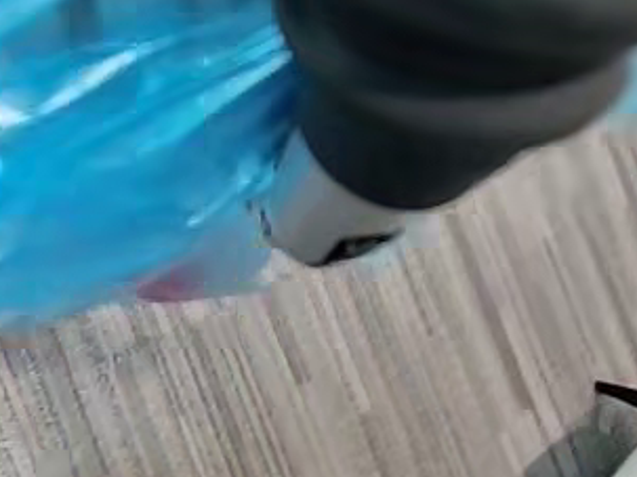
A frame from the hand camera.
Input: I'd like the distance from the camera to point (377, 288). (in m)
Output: That's 0.900 m.
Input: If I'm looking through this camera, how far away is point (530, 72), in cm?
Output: 6.4 cm, roughly.
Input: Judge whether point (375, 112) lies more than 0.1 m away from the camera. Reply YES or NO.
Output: NO
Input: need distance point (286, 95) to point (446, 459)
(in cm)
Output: They're about 91.3 cm apart.
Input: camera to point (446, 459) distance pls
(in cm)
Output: The camera is 93.2 cm from point (446, 459).
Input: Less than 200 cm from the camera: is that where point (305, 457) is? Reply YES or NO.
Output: YES
